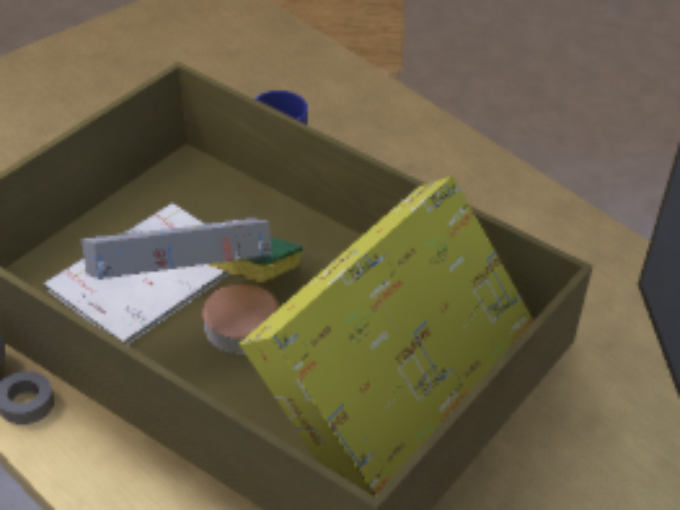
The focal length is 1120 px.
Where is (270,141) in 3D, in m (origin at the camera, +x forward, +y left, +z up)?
(1.431, 0.085, 0.139)

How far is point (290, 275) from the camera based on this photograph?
1.36 m

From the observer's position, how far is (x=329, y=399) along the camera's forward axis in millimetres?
1059

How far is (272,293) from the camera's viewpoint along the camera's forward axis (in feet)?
4.39

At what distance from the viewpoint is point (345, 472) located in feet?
3.55

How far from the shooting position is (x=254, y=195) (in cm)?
146.9

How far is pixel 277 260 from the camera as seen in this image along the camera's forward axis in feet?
4.20

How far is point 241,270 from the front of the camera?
1263 millimetres

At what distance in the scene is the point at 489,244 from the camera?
122.9 cm

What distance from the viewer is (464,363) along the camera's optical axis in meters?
1.17
